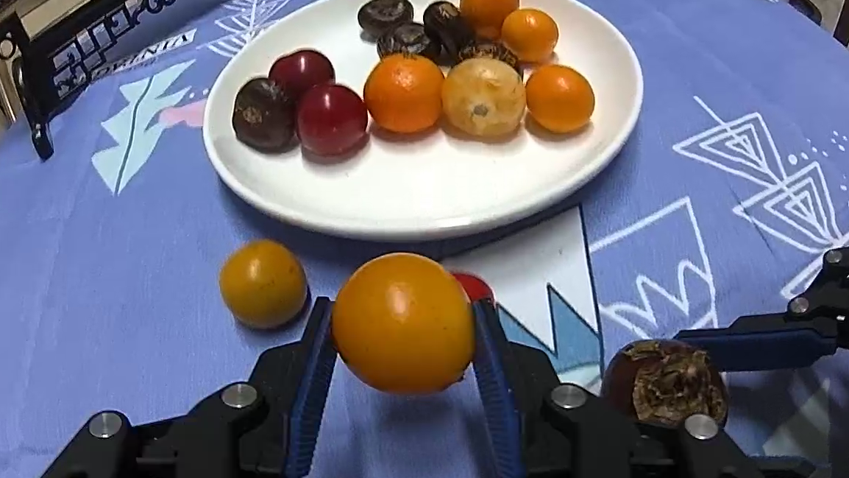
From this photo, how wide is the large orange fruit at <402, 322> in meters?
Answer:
approx. 0.034m
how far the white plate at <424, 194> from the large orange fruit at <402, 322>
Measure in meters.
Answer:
approx. 0.120m
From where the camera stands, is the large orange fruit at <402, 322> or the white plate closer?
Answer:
the large orange fruit
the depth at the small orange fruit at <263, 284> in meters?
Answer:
approx. 0.169m
